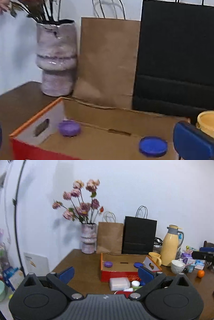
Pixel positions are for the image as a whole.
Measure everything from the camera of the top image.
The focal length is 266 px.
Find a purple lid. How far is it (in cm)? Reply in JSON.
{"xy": [69, 128], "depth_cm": 62.3}
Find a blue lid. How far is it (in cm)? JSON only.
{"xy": [153, 146], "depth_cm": 56.2}
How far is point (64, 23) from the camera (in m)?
0.800
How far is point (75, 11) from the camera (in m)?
0.876
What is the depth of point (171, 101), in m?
0.675
